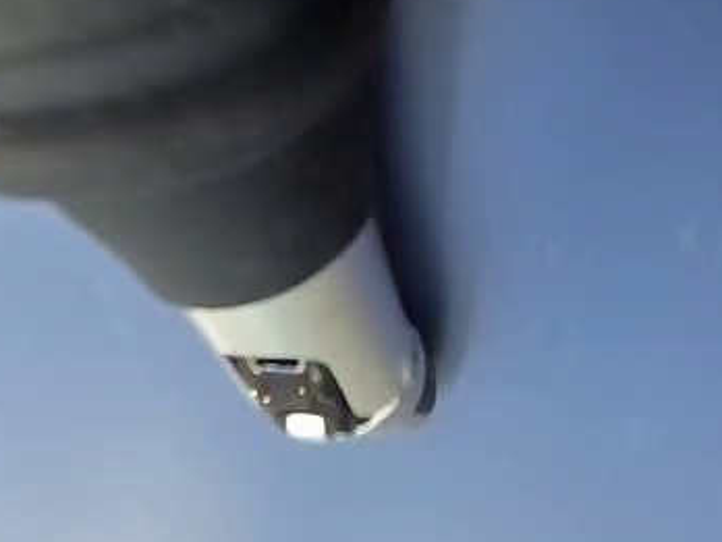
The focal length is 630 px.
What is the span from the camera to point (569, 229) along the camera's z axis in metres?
0.087

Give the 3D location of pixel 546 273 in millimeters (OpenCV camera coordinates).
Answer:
(27, 0, 93)

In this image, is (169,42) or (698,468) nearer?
(169,42)

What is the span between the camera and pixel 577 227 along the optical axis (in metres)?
0.087

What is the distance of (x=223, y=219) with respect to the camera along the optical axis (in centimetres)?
7.9

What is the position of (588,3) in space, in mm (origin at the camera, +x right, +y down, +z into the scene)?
(26, -30, 68)

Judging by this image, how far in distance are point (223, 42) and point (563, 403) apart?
0.082 m

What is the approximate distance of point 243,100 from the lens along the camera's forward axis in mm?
65

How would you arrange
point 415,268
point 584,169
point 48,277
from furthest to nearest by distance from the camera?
point 48,277
point 415,268
point 584,169

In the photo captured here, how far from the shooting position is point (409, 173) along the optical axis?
0.300ft

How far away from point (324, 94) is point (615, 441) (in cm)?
8.3

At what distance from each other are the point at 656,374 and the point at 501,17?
0.062m

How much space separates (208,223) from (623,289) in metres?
0.059

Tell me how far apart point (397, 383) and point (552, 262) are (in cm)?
3.3

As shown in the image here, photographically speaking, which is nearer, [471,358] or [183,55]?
[183,55]

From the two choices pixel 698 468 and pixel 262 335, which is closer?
pixel 262 335

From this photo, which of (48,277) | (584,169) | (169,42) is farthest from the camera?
(48,277)

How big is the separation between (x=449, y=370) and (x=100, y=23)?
77mm

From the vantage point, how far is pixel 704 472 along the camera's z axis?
0.115 meters

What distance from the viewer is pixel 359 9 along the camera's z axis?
2.58 inches

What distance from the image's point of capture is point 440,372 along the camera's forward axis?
0.111 m

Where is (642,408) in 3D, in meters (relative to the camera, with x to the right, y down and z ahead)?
(0.047, 0.023, 0.107)

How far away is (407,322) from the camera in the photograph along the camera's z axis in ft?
0.344
